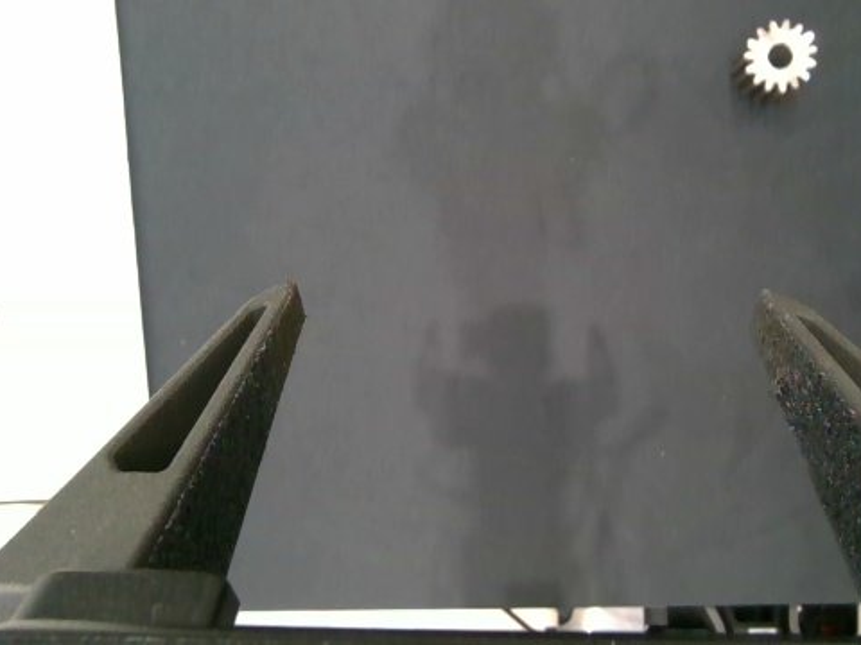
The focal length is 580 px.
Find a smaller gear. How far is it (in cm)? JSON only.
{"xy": [772, 70], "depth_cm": 34.8}
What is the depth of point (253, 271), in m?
0.401
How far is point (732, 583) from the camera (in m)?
0.393
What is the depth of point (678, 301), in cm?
38.5
